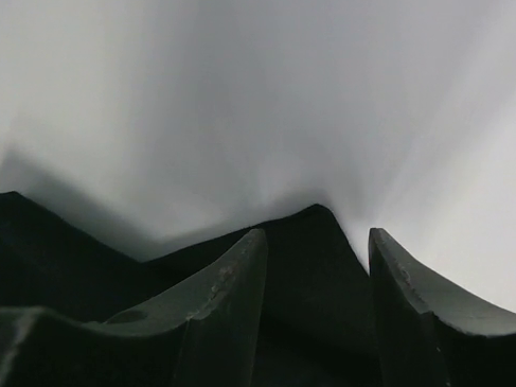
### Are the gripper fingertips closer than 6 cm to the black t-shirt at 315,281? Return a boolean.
True

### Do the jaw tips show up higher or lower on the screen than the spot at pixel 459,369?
Higher

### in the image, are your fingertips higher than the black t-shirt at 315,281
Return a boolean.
True

